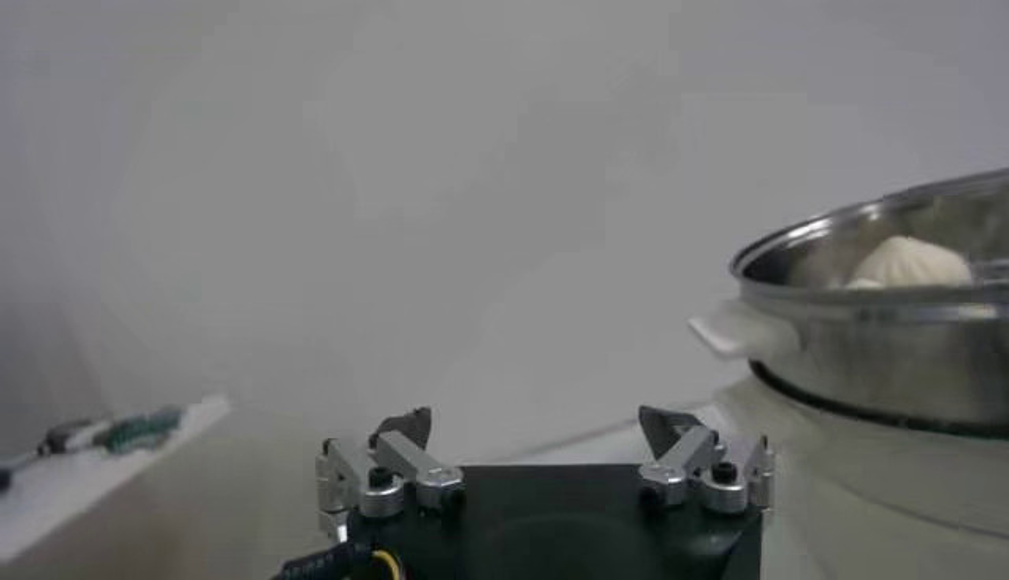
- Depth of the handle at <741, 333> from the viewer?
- 30.7 cm, roughly.
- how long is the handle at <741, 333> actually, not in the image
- Somewhere around 6.5 cm.
